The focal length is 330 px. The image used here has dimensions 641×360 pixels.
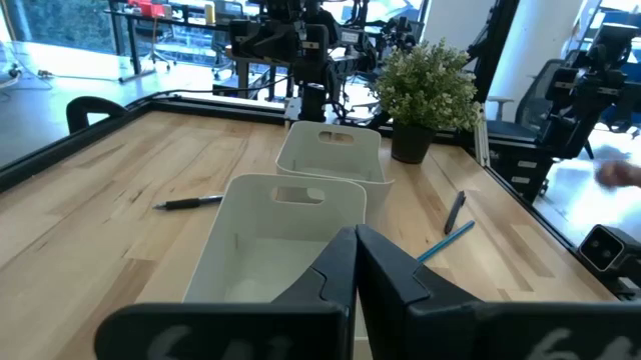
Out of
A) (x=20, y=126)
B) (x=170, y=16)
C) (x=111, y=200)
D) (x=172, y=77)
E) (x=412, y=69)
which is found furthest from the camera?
(x=172, y=77)

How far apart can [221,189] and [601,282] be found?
1.628 ft

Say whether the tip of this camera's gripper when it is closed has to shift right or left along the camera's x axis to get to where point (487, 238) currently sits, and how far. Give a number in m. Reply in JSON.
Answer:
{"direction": "right", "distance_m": 0.212}

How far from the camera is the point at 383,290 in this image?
0.072 metres

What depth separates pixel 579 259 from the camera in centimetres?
41.2

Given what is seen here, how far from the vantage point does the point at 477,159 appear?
701mm

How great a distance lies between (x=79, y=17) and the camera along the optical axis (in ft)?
12.243

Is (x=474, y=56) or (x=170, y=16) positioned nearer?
(x=474, y=56)

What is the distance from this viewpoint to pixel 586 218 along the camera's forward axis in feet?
7.087

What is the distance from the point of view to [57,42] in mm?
3830

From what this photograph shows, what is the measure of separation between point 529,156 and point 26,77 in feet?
15.097

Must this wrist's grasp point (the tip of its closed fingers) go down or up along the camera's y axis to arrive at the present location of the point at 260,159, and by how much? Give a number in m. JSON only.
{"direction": "up", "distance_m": 0.062}

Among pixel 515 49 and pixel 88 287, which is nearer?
pixel 88 287

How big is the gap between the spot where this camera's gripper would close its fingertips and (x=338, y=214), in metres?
0.254

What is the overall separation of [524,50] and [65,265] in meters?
3.425

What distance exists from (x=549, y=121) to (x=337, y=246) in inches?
37.30

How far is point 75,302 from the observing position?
270 mm

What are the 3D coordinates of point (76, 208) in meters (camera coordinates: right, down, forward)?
(-0.295, 0.030, 0.383)

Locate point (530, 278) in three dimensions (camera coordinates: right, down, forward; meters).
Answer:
(0.240, 0.111, 0.374)

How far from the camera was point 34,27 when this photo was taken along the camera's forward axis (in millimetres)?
3767

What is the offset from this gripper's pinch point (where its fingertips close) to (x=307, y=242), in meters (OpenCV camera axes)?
(-0.028, 0.050, 0.267)

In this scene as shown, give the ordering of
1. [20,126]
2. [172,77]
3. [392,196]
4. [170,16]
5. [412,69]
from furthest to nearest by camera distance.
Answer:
[172,77] > [170,16] > [20,126] > [412,69] > [392,196]

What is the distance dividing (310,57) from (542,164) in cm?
64.8

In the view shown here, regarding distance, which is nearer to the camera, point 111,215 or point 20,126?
point 111,215

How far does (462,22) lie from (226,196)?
2.698 m

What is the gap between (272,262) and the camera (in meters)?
0.341

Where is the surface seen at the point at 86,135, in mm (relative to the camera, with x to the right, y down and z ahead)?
(-402, -81, 544)
